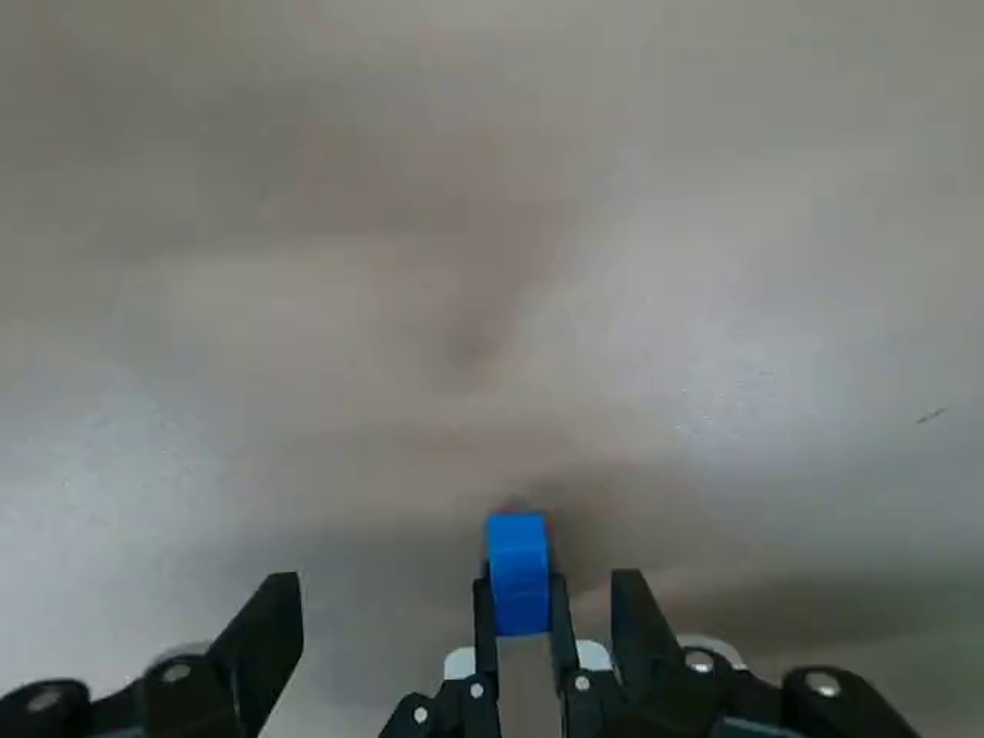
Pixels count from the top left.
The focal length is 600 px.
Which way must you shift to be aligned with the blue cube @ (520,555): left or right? right
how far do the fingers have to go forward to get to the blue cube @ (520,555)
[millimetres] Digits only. 31
